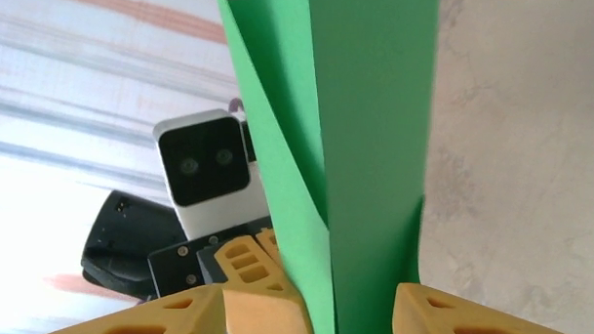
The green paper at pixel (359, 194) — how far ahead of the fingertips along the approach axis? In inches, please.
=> 0.6in
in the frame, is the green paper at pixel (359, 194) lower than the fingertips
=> no
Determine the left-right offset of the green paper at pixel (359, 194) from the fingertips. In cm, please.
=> right: 1.2cm
